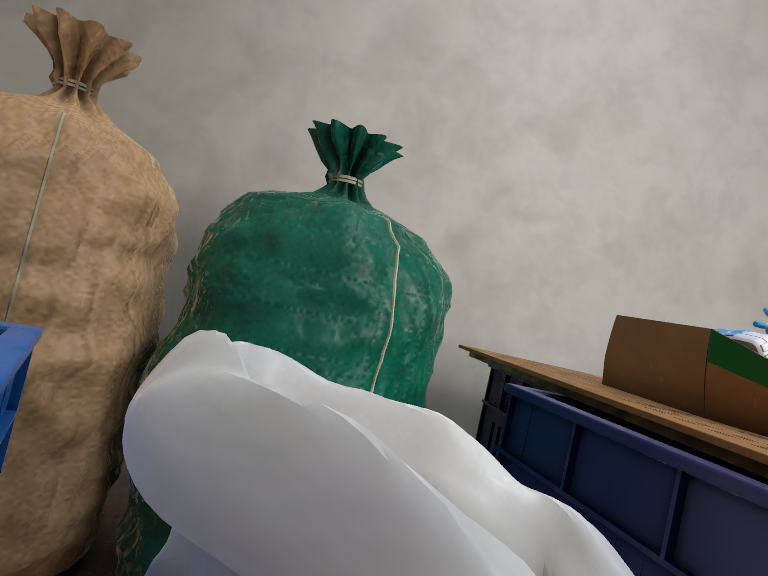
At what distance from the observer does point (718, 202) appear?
143.3 centimetres

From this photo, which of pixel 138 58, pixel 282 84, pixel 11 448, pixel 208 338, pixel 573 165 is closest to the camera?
pixel 208 338

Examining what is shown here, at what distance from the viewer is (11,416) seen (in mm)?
406

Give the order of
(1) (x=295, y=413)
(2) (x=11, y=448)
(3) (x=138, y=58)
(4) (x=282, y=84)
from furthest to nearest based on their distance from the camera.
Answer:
(4) (x=282, y=84) > (3) (x=138, y=58) > (2) (x=11, y=448) > (1) (x=295, y=413)

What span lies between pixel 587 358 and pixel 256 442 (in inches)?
53.08

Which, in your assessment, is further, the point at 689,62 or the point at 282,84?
the point at 689,62

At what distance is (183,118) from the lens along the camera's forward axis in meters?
1.182

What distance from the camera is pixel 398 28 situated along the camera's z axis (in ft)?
4.176

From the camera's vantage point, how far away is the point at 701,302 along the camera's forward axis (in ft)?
4.664

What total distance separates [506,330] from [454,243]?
0.287 meters

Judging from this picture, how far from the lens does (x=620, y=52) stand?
1.381 m

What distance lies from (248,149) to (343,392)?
1003 millimetres

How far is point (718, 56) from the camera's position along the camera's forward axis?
4.707 feet

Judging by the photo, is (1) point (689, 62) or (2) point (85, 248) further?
(1) point (689, 62)

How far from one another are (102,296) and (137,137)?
0.716 m

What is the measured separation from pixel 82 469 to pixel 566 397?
0.657m

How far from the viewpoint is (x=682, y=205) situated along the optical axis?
4.634 feet

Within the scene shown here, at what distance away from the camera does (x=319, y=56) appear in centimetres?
123.8

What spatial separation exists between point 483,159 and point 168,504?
1260 millimetres

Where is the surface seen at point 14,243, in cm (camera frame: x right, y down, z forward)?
(-43.2, -5.2, 54.8)

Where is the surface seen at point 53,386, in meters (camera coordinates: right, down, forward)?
(-0.415, 0.124, 0.588)

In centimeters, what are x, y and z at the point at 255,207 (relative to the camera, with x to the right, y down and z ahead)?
(-17.5, -10.9, 63.6)

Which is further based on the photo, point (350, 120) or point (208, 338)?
point (350, 120)
